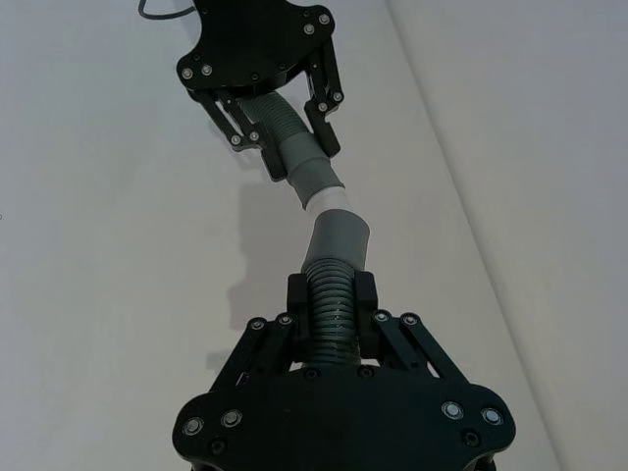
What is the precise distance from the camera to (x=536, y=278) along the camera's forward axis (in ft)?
1.370

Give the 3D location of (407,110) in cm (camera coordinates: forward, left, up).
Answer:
(47.6, -11.4, 15.5)

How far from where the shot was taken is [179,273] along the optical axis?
298 mm

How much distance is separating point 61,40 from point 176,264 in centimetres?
22.0

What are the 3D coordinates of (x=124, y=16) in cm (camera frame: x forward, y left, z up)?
(35.3, 17.7, 20.3)

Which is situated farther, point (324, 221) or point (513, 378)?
point (513, 378)

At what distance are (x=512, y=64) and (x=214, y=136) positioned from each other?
32.6 centimetres

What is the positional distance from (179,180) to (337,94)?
18.2 cm

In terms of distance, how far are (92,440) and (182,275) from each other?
0.395ft

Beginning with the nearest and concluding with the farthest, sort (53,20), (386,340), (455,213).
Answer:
(386,340) → (53,20) → (455,213)

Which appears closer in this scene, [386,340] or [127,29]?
[386,340]

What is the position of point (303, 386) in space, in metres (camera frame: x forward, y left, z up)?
(0.112, 0.004, -0.044)

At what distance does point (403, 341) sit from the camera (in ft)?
0.456

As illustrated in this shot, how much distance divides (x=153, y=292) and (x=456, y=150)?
1.242 ft

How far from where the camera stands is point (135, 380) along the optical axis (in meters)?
0.260

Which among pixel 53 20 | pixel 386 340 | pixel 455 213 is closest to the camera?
pixel 386 340

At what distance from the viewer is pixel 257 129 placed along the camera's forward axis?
7.46 inches

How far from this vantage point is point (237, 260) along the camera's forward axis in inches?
12.56

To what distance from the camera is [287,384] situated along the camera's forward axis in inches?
4.41

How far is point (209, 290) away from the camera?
30.2 centimetres

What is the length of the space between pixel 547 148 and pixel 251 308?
0.344 meters

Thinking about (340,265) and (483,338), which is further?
(483,338)

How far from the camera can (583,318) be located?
0.373 meters
